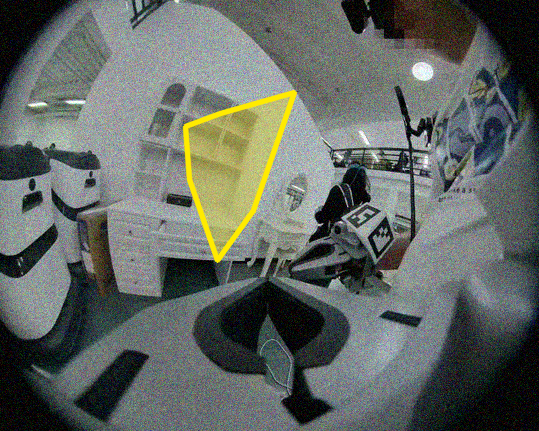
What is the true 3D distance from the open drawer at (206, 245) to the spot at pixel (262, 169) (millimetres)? 1206 millimetres
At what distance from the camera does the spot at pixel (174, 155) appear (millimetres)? 1051 millimetres
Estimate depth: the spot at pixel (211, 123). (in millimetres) 973 millimetres
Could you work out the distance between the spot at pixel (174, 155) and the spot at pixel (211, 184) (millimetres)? 507 millimetres
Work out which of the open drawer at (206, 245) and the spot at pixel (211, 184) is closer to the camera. The open drawer at (206, 245)
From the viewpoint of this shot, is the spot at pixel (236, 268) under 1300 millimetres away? No
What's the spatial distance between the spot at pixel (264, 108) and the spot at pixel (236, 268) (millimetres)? 2163 millimetres
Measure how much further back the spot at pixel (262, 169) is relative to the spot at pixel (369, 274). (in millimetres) 1432 millimetres
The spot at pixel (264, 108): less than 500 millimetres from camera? No
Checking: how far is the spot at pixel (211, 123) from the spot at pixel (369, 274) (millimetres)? 1417 millimetres
